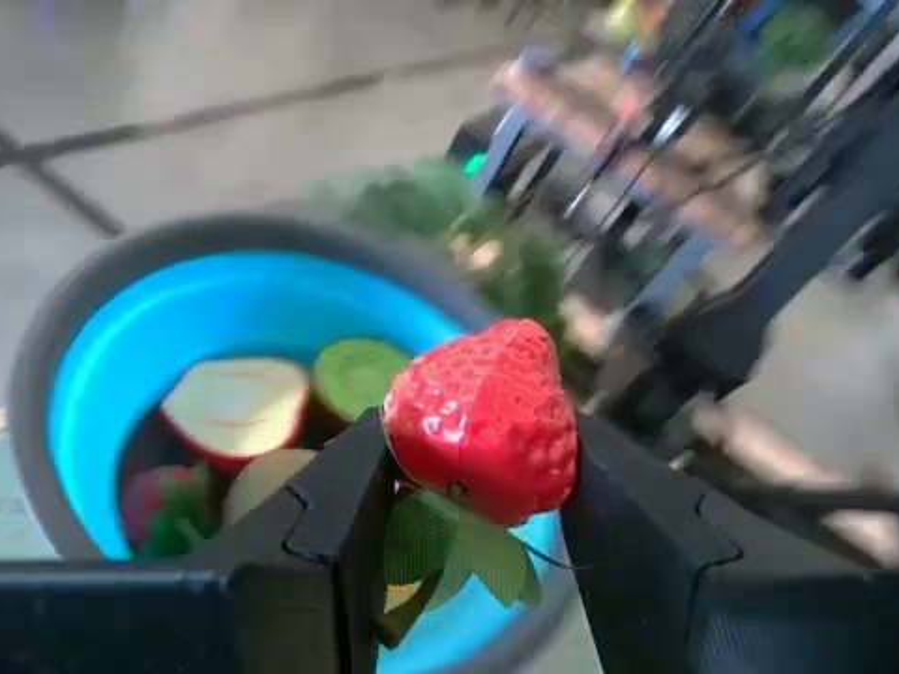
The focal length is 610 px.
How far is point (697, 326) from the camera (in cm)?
58.5
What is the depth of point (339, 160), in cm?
274.5
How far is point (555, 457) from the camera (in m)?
0.09
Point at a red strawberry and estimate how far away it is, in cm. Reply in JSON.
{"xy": [478, 405], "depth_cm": 8.8}
